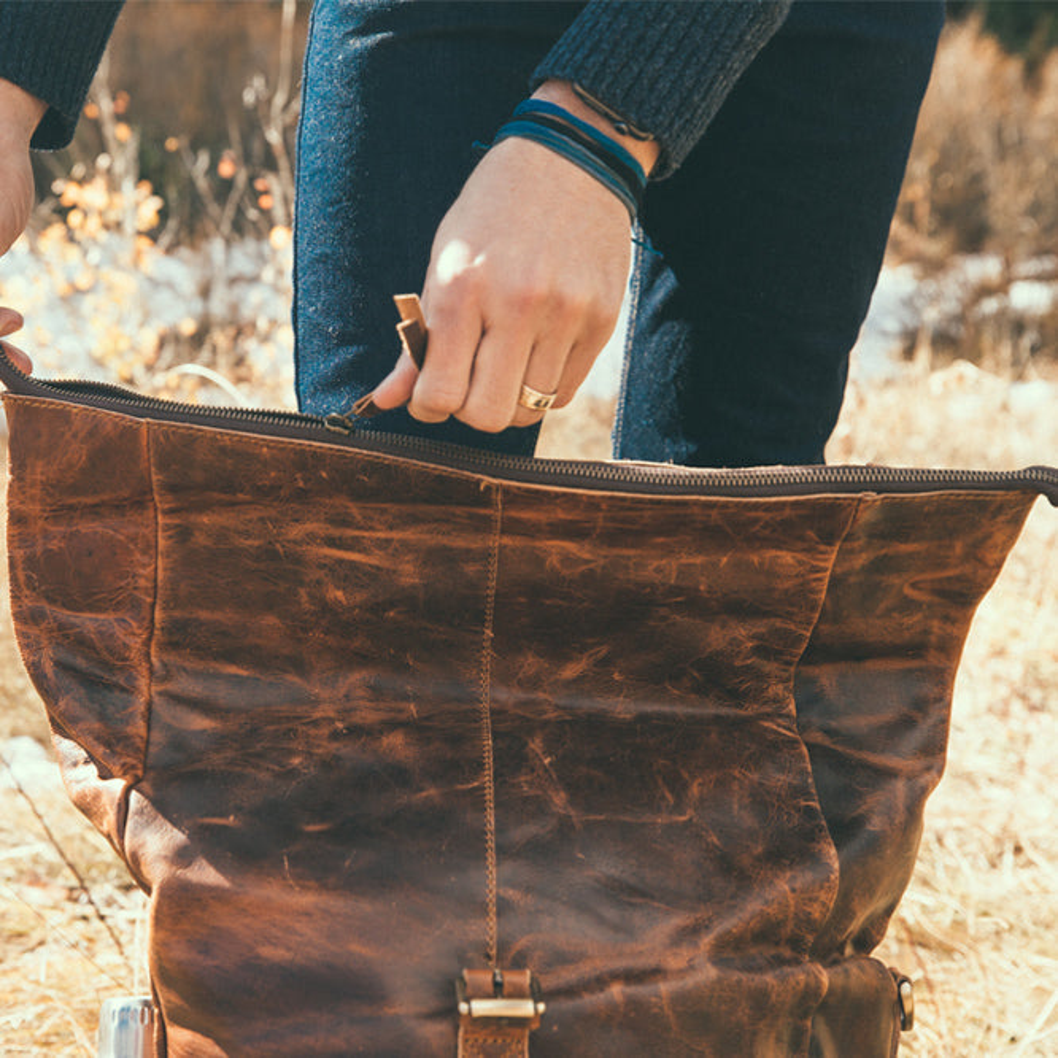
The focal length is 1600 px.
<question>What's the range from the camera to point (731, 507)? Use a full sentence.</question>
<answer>The distance between the lens and point (731, 507) is 742 mm.</answer>
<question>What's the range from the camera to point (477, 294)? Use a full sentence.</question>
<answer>The distance between the lens and point (477, 294) is 623 mm.</answer>
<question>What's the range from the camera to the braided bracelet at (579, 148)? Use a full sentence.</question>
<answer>The distance between the lens and the braided bracelet at (579, 148) is 650 mm.</answer>
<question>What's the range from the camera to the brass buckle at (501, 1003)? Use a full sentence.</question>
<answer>The distance between the lens and the brass buckle at (501, 1003) is 689 mm.</answer>
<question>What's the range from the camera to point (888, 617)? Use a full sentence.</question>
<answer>The distance between the lens and point (888, 617) is 789 mm.</answer>
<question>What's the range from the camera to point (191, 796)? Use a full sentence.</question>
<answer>The distance between the lens and point (191, 796) is 712 mm.</answer>
